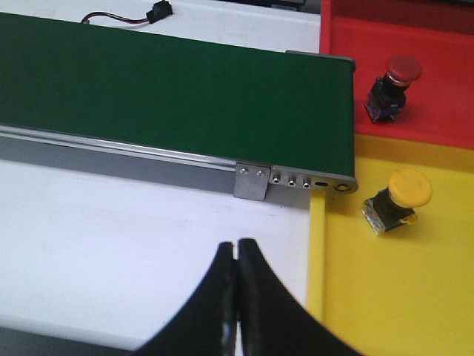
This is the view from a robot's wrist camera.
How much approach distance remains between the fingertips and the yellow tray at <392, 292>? About 19.0 cm
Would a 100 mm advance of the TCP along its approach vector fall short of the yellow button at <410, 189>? Yes
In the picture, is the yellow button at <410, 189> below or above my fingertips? Above
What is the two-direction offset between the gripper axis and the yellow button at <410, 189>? 15.2 cm right, 6.0 cm down
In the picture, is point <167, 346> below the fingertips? Yes
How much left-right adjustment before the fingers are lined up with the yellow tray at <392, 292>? 14.6 cm right
